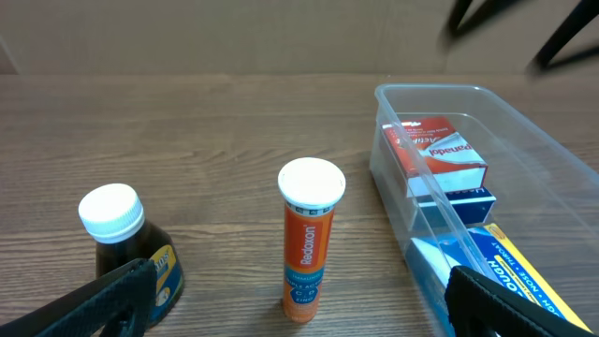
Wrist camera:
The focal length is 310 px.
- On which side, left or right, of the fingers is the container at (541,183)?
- Right.
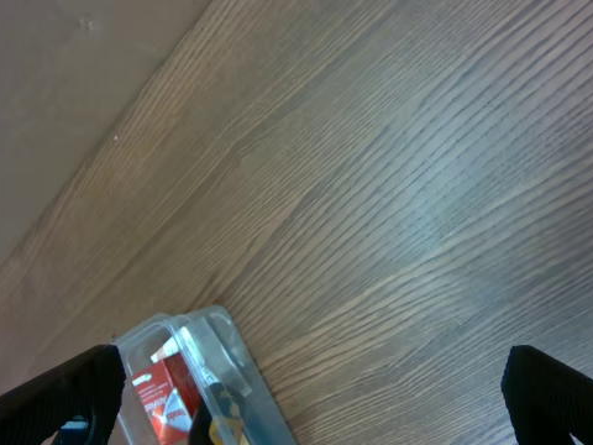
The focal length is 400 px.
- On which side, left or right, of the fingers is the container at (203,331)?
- Left.
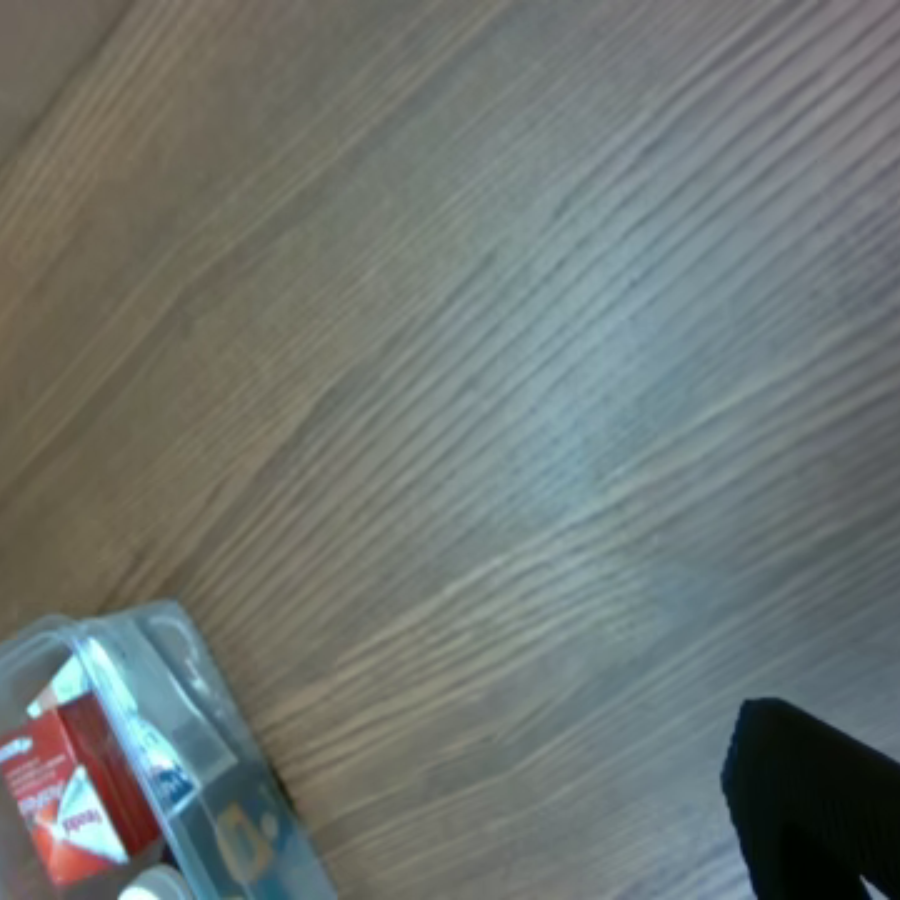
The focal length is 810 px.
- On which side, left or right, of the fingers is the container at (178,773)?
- Left.
